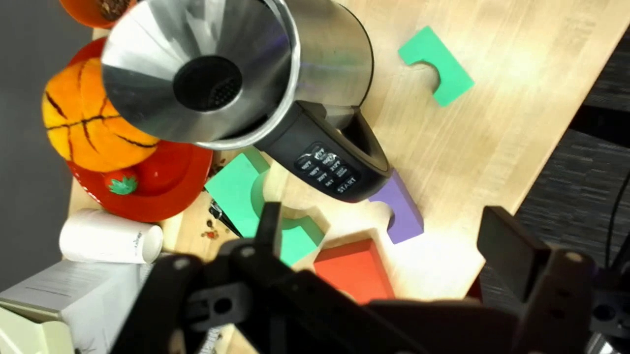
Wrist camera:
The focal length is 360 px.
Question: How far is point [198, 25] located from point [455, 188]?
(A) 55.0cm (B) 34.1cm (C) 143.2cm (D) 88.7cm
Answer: (B) 34.1cm

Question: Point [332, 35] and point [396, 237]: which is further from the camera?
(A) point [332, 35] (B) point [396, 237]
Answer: (B) point [396, 237]

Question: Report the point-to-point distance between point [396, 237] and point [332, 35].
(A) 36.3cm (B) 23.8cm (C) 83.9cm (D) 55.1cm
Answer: (B) 23.8cm

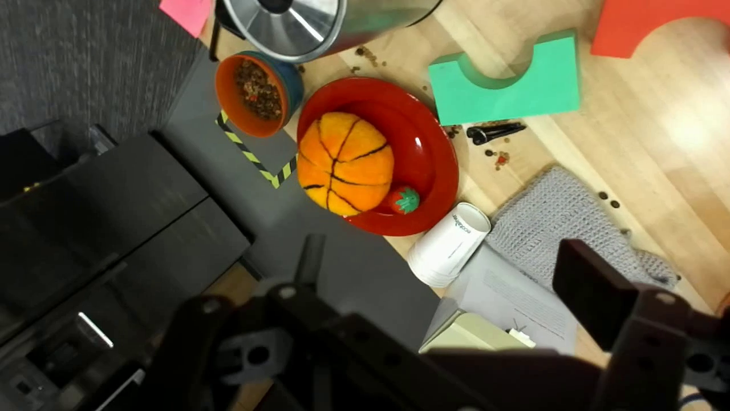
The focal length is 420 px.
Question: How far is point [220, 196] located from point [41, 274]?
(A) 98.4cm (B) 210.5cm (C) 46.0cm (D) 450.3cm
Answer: (A) 98.4cm

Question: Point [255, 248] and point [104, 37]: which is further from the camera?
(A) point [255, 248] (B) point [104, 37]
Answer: (A) point [255, 248]

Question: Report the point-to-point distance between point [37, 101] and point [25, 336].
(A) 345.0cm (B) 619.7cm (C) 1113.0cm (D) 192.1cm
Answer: (D) 192.1cm

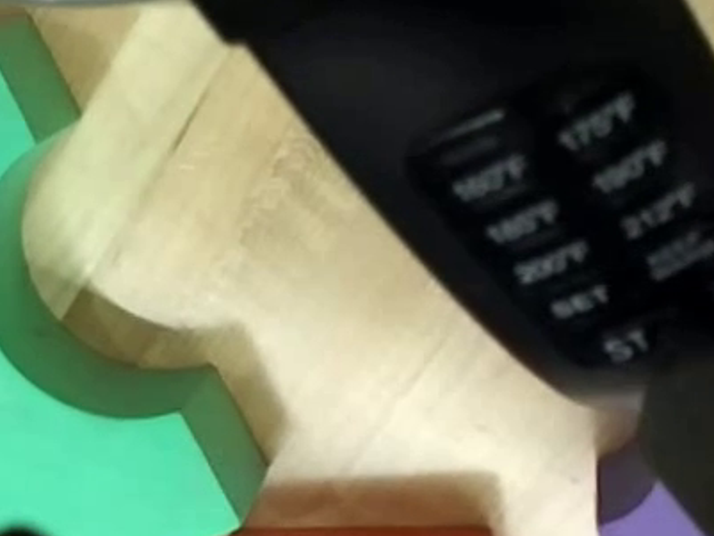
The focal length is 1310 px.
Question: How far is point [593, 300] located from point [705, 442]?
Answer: 2.0cm

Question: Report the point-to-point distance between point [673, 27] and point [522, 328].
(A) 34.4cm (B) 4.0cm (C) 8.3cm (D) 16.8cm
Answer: (B) 4.0cm

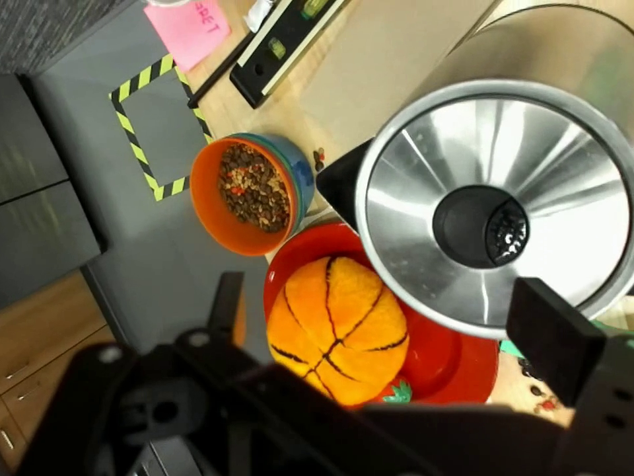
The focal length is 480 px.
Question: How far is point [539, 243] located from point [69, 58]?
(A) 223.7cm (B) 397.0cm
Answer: (A) 223.7cm

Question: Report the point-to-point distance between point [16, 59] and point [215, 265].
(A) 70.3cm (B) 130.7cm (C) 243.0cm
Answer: (B) 130.7cm

